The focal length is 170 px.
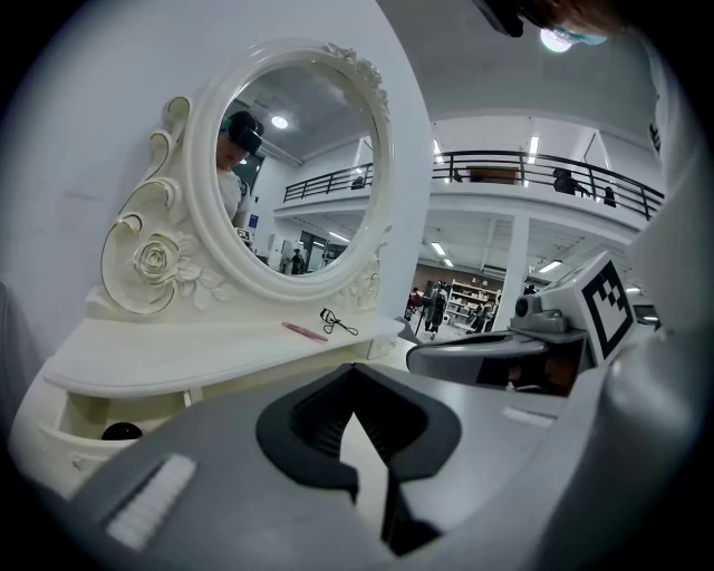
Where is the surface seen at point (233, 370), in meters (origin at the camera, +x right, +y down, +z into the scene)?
(-0.136, 0.099, 0.153)

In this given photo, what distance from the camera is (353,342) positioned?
341 mm

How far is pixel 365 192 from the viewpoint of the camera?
335.3 cm

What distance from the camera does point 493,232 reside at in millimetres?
2821

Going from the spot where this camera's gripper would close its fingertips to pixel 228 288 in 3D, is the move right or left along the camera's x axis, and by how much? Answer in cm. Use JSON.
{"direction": "left", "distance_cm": 21.3}

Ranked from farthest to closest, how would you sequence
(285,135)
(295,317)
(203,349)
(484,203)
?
(285,135), (484,203), (295,317), (203,349)

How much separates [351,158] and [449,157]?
2.15 meters

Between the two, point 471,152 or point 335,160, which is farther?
point 335,160

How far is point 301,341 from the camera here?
0.27 m

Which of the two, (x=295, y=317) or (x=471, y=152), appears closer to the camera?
(x=295, y=317)

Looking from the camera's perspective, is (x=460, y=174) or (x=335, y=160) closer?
(x=460, y=174)

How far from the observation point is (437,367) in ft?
0.36

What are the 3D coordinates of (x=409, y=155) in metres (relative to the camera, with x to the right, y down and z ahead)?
(0.250, -0.573, 0.631)

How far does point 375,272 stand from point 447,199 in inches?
114.54

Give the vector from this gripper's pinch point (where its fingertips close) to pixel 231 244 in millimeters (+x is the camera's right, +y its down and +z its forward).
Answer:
(-191, -110, 107)

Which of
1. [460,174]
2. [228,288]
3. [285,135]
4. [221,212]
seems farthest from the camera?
[285,135]

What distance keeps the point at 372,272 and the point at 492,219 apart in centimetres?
307.4

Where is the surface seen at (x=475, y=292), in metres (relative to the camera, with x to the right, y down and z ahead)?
(3.580, 0.292, 4.332)

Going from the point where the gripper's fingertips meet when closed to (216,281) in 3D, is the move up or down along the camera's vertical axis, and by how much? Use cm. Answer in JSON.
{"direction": "up", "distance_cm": 5.5}

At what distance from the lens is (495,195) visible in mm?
1991

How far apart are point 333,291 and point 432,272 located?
4943mm

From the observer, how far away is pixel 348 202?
3598mm

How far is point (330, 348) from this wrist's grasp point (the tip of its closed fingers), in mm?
198

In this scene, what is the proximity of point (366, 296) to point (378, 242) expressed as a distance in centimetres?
17.7

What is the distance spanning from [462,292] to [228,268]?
5522 mm

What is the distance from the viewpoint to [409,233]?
791 mm

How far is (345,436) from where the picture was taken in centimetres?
18.9
